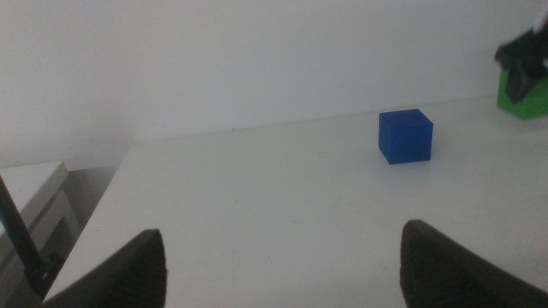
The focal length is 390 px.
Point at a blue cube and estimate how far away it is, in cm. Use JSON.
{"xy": [406, 127], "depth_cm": 47.0}
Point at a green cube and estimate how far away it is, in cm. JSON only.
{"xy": [529, 109], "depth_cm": 48.1}
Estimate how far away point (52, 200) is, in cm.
59.9
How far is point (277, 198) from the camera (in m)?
0.47
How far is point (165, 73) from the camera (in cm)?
61.4
